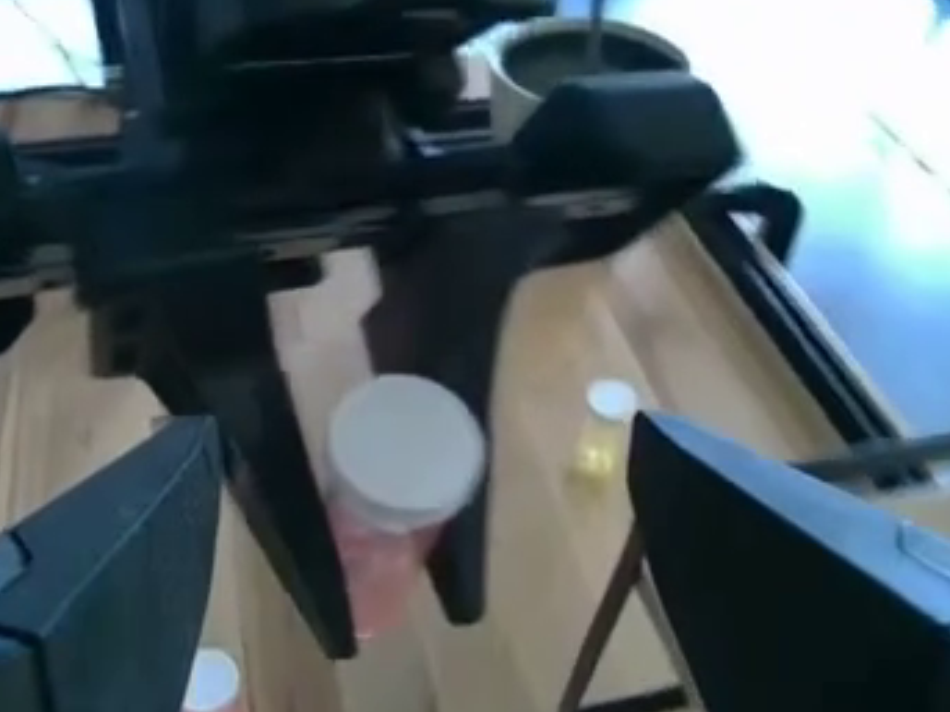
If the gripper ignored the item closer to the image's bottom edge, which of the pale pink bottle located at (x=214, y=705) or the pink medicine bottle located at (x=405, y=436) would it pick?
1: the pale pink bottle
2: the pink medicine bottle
2

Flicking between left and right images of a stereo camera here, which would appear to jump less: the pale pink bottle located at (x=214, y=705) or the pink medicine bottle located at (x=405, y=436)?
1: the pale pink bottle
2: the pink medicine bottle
1

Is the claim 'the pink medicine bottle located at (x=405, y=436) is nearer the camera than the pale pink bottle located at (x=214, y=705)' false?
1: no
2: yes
1

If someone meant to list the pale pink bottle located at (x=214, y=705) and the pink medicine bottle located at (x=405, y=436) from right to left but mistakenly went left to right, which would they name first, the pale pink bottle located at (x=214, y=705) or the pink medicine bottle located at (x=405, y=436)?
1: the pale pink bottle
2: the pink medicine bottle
1

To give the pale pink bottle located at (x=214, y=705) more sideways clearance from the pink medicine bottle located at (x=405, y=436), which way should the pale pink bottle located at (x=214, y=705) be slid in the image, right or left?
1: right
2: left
2

